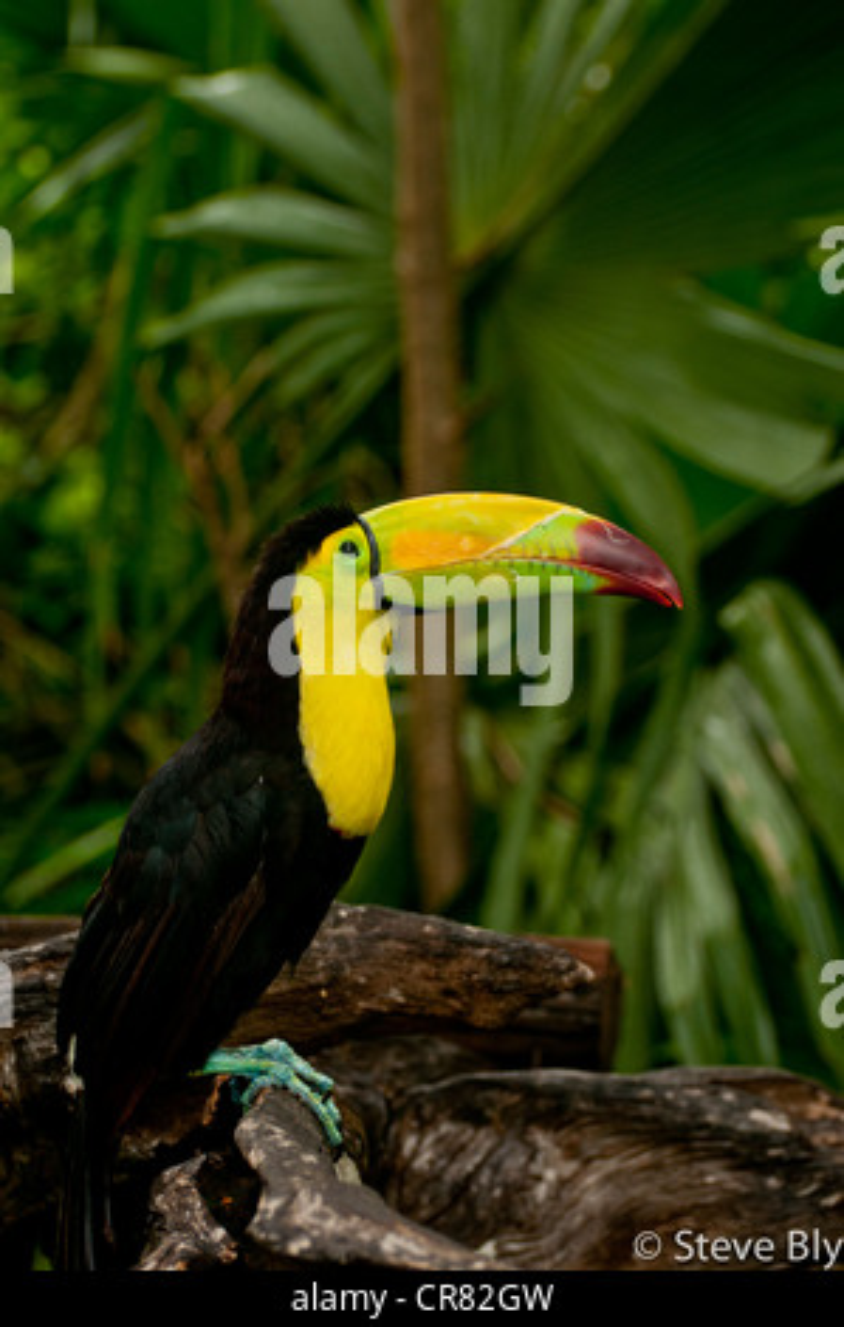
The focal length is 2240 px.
Prompt: Compute the depth difference, the point at (433, 359) minus the point at (255, 950). Give it in cm.
Response: 49.9 centimeters

Prompt: From the camera's viewpoint, is the point at (718, 391) closer in than the toucan at (278, 803)? (yes/no)
Response: No

Prompt: The point at (117, 899) — depth? Give it in cm.
Response: 101.2 centimeters

